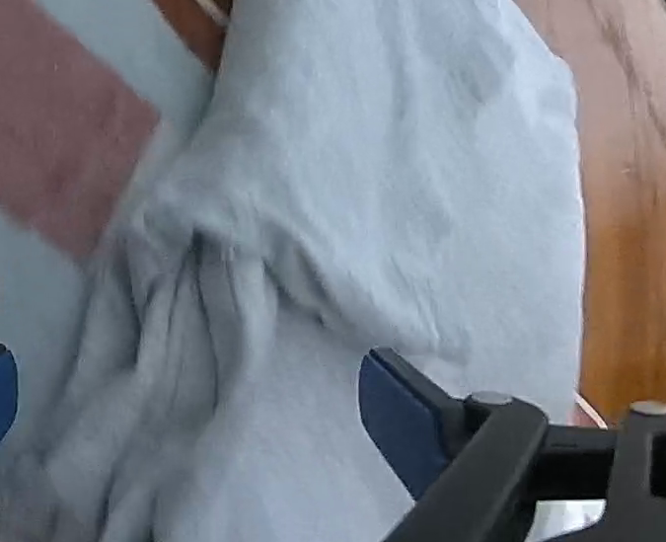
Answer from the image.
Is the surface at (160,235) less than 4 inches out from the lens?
no
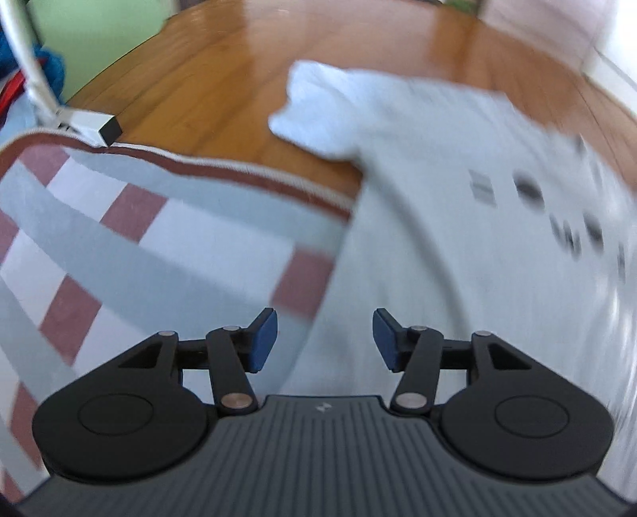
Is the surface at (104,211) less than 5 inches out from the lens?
no
